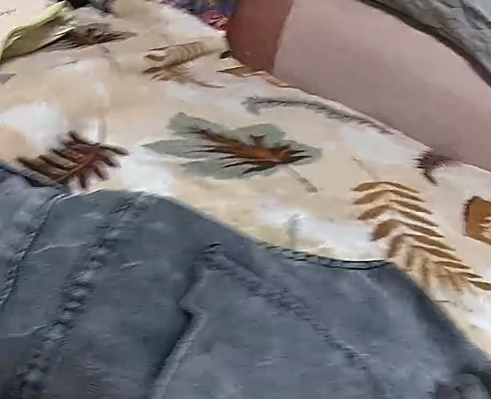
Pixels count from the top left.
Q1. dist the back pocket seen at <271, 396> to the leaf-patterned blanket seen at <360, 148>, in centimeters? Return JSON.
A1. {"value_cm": 36.9}

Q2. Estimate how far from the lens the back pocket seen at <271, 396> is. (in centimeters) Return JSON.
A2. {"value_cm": 18.2}

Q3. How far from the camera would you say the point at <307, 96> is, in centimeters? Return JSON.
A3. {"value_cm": 60.6}

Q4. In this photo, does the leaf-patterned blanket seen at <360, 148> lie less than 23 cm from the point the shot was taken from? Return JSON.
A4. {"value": false}

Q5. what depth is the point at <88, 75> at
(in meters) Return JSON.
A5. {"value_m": 0.367}

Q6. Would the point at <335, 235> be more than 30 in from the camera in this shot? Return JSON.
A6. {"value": false}

